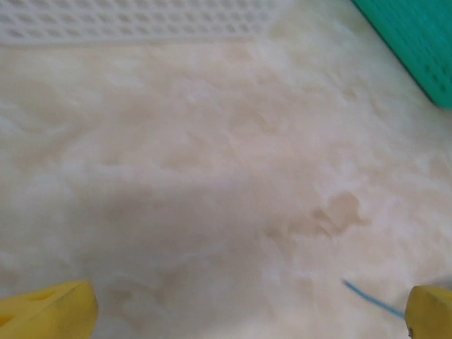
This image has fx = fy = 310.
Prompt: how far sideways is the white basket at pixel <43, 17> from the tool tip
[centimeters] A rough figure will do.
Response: Looks like 12 cm left.

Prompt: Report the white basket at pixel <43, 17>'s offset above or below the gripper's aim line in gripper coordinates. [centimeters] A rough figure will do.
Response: Move 8 cm up.

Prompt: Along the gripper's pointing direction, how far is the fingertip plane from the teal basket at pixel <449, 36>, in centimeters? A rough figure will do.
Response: 19 cm along the approach axis.

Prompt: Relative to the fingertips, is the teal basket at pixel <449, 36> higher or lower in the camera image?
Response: In the camera image, the teal basket at pixel <449, 36> appears higher than the fingertips.

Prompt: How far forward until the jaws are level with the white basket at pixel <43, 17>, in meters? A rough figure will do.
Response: Something like 0.13 m.

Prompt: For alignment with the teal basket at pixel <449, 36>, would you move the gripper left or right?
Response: Right, no doubt.

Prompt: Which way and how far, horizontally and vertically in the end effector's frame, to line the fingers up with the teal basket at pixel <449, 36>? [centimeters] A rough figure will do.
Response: Shift 15 cm right and 7 cm up.

